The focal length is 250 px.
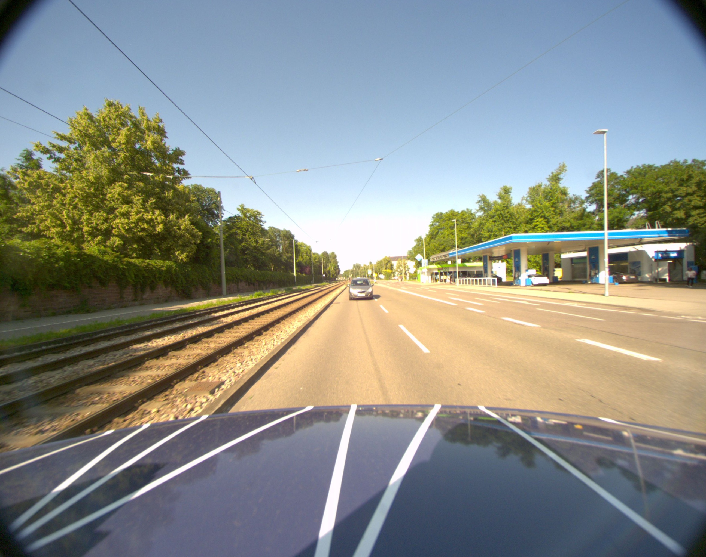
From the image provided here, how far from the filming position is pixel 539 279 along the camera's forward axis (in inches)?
1140

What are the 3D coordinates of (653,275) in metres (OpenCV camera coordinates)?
(34.56, -0.71, 28.67)

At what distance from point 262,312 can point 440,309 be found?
9482 millimetres

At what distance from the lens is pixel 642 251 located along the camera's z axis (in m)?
29.3

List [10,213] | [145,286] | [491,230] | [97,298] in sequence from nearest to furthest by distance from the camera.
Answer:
[97,298] < [145,286] < [10,213] < [491,230]

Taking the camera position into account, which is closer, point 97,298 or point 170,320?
point 170,320

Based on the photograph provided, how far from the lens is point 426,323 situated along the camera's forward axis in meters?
8.73

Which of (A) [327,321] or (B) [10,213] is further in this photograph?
(B) [10,213]

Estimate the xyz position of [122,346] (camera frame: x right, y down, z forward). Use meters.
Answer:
(-6.86, 1.92, 7.34)

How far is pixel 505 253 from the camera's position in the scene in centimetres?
3826

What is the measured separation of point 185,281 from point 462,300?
2112cm

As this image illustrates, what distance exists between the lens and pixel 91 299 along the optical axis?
12999 mm

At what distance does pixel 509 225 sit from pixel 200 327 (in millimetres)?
61944

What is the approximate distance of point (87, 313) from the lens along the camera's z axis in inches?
479

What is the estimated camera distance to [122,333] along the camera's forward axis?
8809 millimetres

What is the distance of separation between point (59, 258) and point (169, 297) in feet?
24.9

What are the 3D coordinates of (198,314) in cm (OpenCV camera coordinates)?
(-822, 176, 1304)

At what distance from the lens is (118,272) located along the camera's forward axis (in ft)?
46.4

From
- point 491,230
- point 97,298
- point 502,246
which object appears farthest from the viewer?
point 491,230

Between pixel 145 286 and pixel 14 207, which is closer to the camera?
pixel 145 286

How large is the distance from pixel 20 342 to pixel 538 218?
64808 millimetres

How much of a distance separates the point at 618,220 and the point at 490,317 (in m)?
49.5

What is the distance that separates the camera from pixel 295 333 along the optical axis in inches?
303
